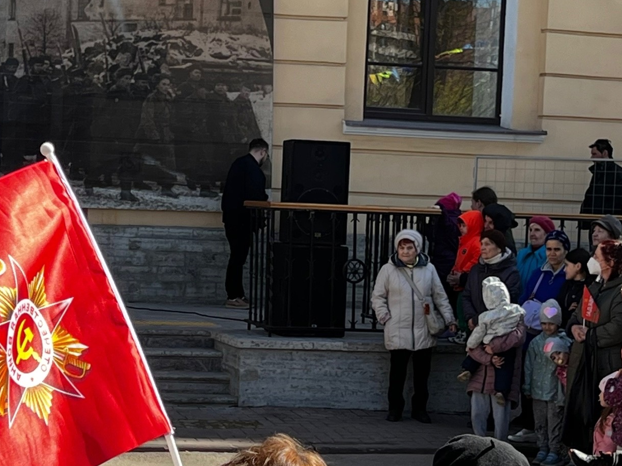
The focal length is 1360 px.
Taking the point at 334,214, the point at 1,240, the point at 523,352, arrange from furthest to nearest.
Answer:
1. the point at 334,214
2. the point at 523,352
3. the point at 1,240

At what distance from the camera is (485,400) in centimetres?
1063

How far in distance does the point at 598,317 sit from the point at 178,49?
22.7 feet

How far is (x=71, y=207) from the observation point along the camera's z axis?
3.38 metres

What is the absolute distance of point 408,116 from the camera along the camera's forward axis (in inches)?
643

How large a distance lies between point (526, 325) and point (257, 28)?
598 centimetres

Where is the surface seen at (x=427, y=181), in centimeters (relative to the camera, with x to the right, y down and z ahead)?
(136, -60, 1587)

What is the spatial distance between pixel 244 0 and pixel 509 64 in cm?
342

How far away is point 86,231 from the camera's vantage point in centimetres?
329

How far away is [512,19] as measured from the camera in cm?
1633

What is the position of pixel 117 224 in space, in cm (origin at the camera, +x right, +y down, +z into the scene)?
(-213, -9, 1488)

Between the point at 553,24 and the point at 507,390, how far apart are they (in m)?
6.90

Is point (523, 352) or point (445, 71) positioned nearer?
point (523, 352)

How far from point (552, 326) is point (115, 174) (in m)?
6.11

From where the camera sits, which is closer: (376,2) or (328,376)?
(328,376)

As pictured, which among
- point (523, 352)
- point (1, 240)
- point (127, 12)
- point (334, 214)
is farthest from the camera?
point (127, 12)

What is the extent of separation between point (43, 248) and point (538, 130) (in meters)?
13.3

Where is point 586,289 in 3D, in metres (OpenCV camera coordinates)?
(1.97, 0.41, 9.77)

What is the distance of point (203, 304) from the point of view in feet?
49.6

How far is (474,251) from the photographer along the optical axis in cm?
1205

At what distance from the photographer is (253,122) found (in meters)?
15.2

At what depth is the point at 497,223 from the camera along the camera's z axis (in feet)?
39.6

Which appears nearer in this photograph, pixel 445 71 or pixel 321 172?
pixel 321 172
